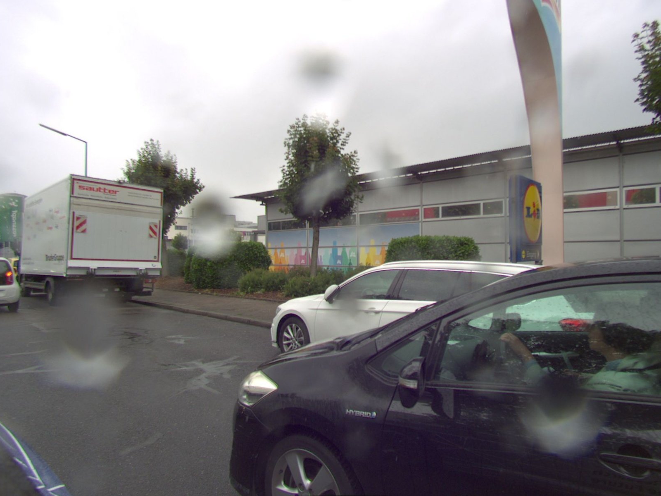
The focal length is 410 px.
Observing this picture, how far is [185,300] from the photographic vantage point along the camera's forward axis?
46.3 feet

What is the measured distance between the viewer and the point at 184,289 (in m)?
18.0

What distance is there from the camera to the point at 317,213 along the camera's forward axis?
15.0 meters

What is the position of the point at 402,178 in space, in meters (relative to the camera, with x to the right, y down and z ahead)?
(3.26, -3.08, 18.52)

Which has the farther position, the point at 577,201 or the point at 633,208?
the point at 577,201

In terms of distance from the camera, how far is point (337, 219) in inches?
588

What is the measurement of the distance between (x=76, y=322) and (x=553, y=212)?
11.8 meters

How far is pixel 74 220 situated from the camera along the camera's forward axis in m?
11.8

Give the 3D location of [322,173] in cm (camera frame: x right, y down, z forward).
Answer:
(-23, -235, 1344)

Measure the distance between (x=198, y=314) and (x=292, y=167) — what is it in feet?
19.4

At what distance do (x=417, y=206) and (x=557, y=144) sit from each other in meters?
8.59

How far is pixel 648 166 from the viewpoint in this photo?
12.3m

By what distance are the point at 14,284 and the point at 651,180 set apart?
18.4 metres

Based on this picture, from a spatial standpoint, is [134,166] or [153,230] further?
[134,166]

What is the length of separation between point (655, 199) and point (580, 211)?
209 centimetres

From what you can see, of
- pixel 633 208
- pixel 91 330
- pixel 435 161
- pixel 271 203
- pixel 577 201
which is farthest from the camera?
pixel 271 203

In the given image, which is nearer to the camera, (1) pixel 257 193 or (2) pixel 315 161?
(2) pixel 315 161

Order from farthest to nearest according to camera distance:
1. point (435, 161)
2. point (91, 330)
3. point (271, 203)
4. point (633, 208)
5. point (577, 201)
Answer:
1. point (271, 203)
2. point (435, 161)
3. point (577, 201)
4. point (633, 208)
5. point (91, 330)

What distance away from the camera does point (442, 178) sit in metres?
17.4

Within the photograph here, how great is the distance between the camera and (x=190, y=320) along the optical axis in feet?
35.0

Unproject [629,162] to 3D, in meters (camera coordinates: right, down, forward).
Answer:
(9.53, -2.66, 12.69)

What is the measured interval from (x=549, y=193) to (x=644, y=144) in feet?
17.0

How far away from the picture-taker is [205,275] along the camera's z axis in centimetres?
1722
